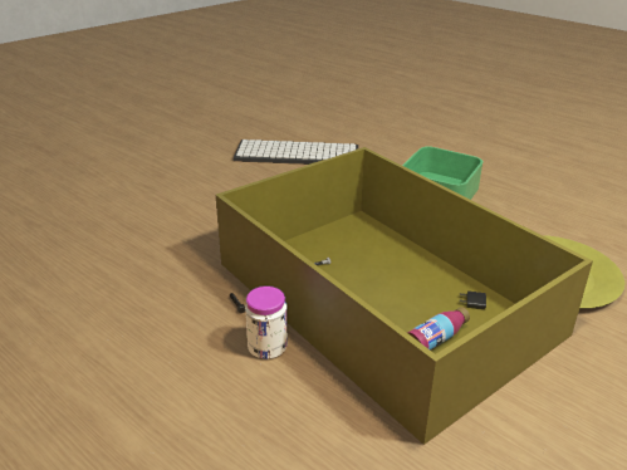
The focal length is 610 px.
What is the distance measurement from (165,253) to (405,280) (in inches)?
20.75

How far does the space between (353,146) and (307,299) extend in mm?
850

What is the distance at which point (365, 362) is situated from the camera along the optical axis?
0.990m

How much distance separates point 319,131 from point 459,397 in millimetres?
1199

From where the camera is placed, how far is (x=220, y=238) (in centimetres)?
129.2

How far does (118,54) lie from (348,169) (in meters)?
1.657

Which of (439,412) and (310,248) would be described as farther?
(310,248)

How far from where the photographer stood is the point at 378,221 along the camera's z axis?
1481 millimetres

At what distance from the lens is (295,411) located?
98.8 cm

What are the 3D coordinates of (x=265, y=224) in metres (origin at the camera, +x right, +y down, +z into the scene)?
(-0.104, -0.024, 1.349)

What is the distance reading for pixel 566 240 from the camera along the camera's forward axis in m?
1.383

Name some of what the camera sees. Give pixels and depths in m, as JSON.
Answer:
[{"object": "keyboard", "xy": [288, 151], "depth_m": 1.791}, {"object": "bottle", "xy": [440, 328], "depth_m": 1.086}, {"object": "jar", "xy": [265, 322], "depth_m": 1.038}, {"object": "charger", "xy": [474, 299], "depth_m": 1.203}]

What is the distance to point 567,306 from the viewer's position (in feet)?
3.474

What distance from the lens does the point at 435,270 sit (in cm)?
130.9

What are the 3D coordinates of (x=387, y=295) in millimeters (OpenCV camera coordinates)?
(150, 122, 1235)

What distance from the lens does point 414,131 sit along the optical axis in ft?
6.480
